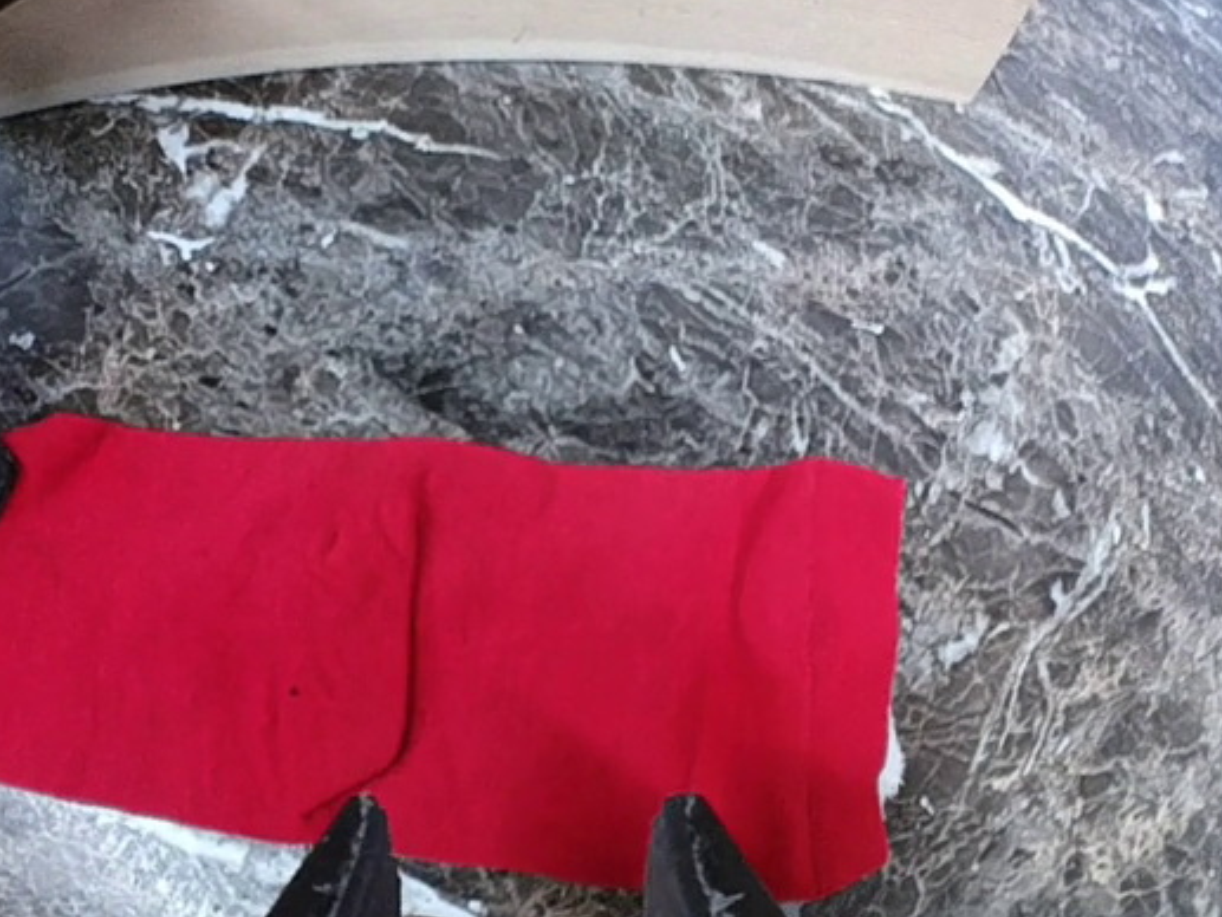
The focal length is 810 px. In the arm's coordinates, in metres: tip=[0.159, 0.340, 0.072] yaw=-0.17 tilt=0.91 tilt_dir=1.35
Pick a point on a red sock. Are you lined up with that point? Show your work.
Red sock: pixel (221, 634)
Where the gripper would land if it went straight down: (503, 795)
Offset right in the picture ≈ -0.053 m
Offset up in the picture ≈ 0.027 m
Picture right, in the arm's axes = (cos(yaw), sin(yaw)) = (cos(-0.17), sin(-0.17)) = (0.986, -0.169)
Picture up, in the arm's axes = (-sin(yaw), cos(yaw)) = (0.169, 0.986)
Move = offset right × picture right + offset up × picture up = -0.053 × (0.986, -0.169) + 0.027 × (0.169, 0.986) = (-0.048, 0.036) m
New position = tip + move = (0.159, 0.340) + (-0.048, 0.036) = (0.111, 0.376) m
Distance to move = √((-0.048)² + 0.036²) = 0.060 m
Lined up (within 0.02 m)? 0.060 ≥ 0.02, so no
